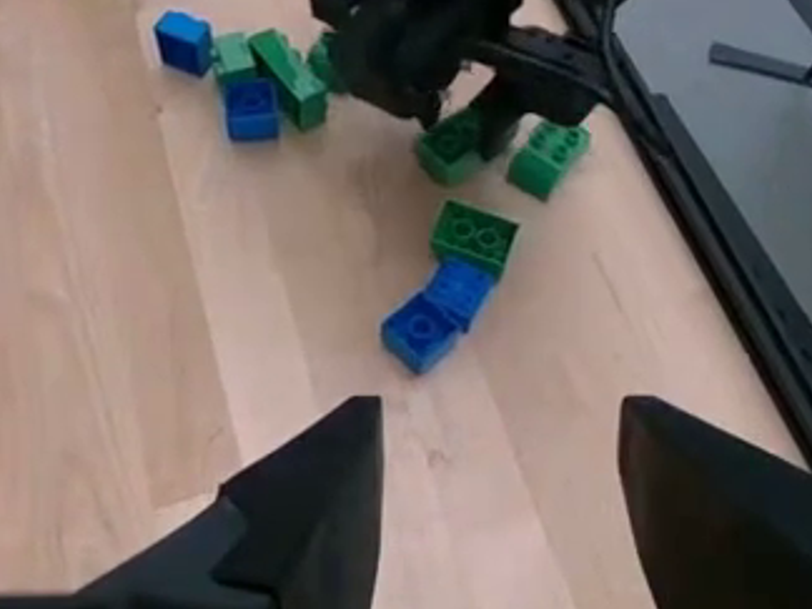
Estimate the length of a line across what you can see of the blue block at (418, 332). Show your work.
Actual span ~ 3.7 cm
Edges: (395, 310), (442, 356)
Span in pixels = sqrt((442 - 395)**2 + (356 - 310)**2) = 66 px
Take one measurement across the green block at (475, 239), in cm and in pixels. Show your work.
Actual span ~ 4.7 cm
Edges: (437, 226), (510, 252)
Span in pixels = sqrt((510 - 437)**2 + (252 - 226)**2) = 77 px
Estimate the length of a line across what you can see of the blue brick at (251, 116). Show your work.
Actual span ~ 3.9 cm
Edges: (248, 82), (255, 142)
Span in pixels = sqrt((255 - 248)**2 + (142 - 82)**2) = 60 px
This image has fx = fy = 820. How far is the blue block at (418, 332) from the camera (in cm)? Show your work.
Depth = focal length * actual span / span in pixels = 820 * 3.7 / 66 = 46.0 cm
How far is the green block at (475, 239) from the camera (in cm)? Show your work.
Depth = focal length * actual span / span in pixels = 820 * 4.7 / 77 = 50.1 cm
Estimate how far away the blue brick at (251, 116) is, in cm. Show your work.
Depth = focal length * actual span / span in pixels = 820 * 3.9 / 60 = 53.3 cm
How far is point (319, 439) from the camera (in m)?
0.089
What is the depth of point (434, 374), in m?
0.463
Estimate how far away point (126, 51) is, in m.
0.551
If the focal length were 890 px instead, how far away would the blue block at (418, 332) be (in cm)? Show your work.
Depth = focal length * actual span / span in pixels = 890 * 3.7 / 66 = 49.9 cm
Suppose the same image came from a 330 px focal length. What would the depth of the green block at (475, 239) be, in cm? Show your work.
Depth = focal length * actual span / span in pixels = 330 * 4.7 / 77 = 20.1 cm
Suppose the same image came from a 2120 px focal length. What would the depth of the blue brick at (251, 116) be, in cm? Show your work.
Depth = focal length * actual span / span in pixels = 2120 * 3.9 / 60 = 137.8 cm
